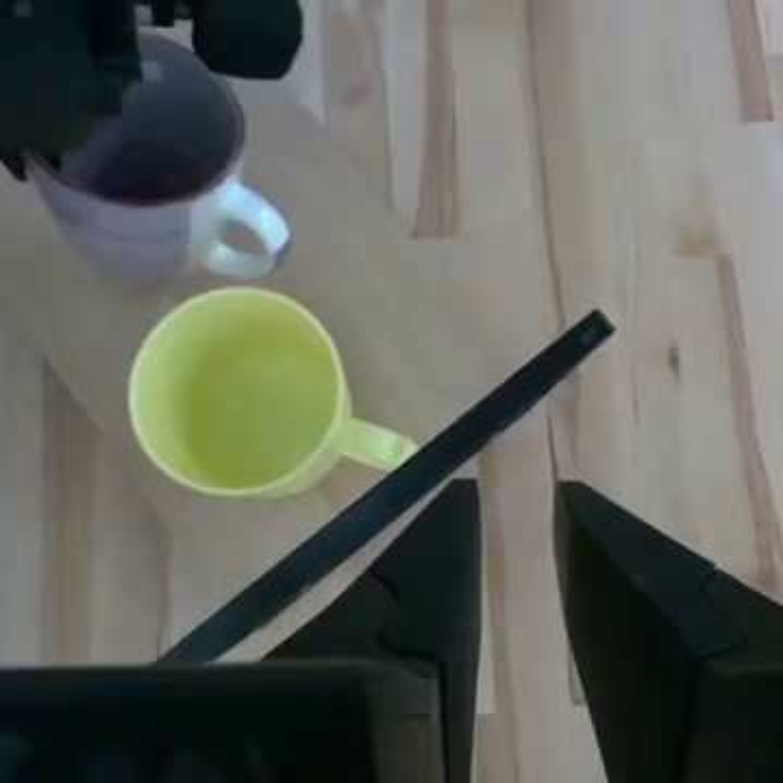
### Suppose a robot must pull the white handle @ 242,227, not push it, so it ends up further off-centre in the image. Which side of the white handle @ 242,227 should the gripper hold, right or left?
left

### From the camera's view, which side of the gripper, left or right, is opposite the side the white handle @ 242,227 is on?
right

